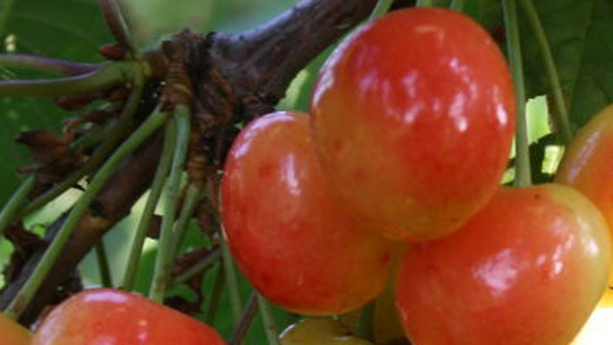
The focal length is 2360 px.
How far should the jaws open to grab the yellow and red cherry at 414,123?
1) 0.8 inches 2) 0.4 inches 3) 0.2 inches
1
